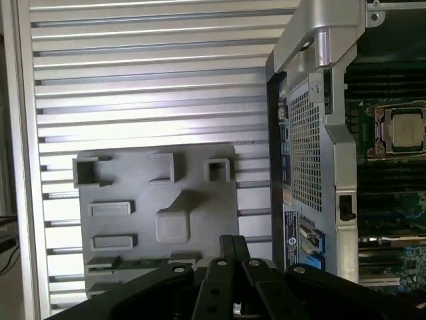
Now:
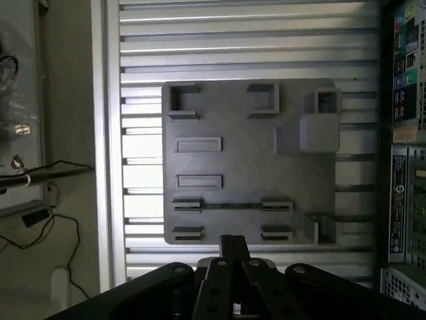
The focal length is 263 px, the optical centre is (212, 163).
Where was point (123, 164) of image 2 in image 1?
[45, 227]
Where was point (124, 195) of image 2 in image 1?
[47, 255]
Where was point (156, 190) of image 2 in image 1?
[77, 249]
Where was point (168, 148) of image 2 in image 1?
[83, 213]
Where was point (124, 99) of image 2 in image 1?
[44, 166]
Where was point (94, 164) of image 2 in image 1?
hidden
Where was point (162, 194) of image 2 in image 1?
[82, 253]
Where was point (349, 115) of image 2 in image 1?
[248, 174]
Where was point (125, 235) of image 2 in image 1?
[50, 293]
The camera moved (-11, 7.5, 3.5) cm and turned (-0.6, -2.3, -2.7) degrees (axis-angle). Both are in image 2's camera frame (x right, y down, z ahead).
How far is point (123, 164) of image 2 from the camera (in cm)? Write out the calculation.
Match in image 1: (45, 227)
Lens distortion: small
With the camera's turn undone = (45, 227) rotated by (0.6, 2.3, 2.7) degrees = (57, 215)
Shift in x = 57 - 123 = -66 px
Pixels from centre = 57 - 212 = -155 px
Depth = (focal length · move right - pixels from centre · move ahead) / shift = (263 · (-11) - (-155) · 3.5) / (-66) = (-2893 - (-542.5)) / (-66) = -2350.5 / (-66) = 35.6 cm
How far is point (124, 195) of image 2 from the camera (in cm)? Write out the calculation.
Match in image 1: (47, 255)
Lens distortion: small
With the camera's turn undone = (47, 255) rotated by (0.6, 2.3, 2.7) degrees = (58, 242)
Shift in x = 58 - 124 = -66 px
Pixels from centre = 58 - 212 = -154 px
Depth = (focal length · move right - pixels from centre · move ahead) / shift = (263 · (-11) - (-154) · 3.5) / (-66) = (-2893 - (-539)) / (-66) = -2354 / (-66) = 35.7 cm
